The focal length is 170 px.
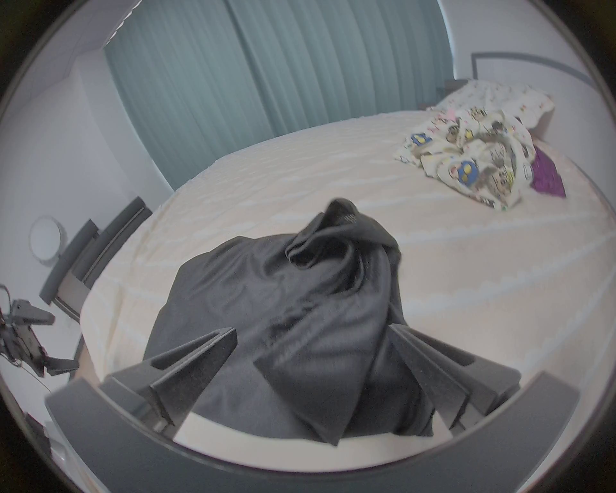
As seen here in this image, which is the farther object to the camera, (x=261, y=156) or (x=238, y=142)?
(x=238, y=142)

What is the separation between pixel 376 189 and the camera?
9.84 inches

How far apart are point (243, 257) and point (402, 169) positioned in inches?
12.52

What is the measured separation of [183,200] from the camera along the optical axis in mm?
605

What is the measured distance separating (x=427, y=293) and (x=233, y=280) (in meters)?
0.189

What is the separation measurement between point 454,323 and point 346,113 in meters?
1.558

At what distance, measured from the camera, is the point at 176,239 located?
345mm

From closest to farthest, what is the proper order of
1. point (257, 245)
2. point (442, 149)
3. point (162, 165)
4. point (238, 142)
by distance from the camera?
point (257, 245)
point (442, 149)
point (238, 142)
point (162, 165)

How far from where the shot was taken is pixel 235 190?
435 mm

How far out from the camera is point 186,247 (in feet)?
0.982

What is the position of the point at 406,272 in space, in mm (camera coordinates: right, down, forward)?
(97, 25, 148)

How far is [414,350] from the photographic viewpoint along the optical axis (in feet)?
0.198

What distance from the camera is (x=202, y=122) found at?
1.266 m

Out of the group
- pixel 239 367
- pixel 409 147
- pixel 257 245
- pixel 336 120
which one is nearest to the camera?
pixel 239 367

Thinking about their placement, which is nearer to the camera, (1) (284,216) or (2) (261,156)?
(1) (284,216)

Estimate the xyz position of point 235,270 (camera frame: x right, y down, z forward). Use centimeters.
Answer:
(-7.7, 2.5, 16.8)

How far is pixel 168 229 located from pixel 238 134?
142.3 cm

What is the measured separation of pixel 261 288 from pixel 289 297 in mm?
33

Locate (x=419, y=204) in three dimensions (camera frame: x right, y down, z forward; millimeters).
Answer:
(156, -59, 203)

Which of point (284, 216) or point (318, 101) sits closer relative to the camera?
point (284, 216)

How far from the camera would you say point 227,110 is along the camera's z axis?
1.185 metres

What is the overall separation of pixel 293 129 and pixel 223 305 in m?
1.576

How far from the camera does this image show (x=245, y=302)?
146mm
